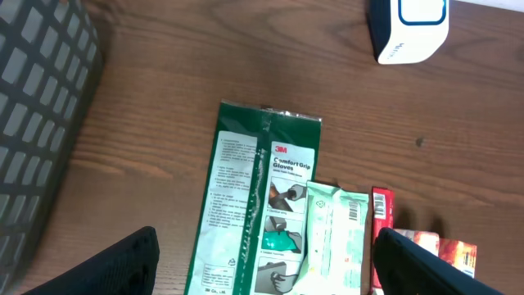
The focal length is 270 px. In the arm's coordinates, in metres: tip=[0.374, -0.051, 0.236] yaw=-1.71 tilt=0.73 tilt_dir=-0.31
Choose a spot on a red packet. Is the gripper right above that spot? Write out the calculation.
Red packet: at (382, 195)
Where the gripper would land: (233, 225)
Gap right in the picture ≈ 0.198 m
Gap up in the picture ≈ 0.039 m
Picture right, in the arm's axes = (cos(yaw), sin(yaw)) = (cos(-1.71), sin(-1.71)) = (-0.139, -0.990)
Picture up, in the arm's axes = (-sin(yaw), cos(yaw)) = (0.990, -0.139)
Move = gap right · picture right + gap up · picture up = 0.198 · (-0.139, -0.990) + 0.039 · (0.990, -0.139) = (0.011, -0.201) m
Target = tip + move = (0.374, -0.051) + (0.011, -0.201) = (0.385, -0.252) m
Length of the move = √(0.011² + (-0.201)²) = 0.201 m
Lined up (within 0.02 m)? 0.201 ≥ 0.02, so no
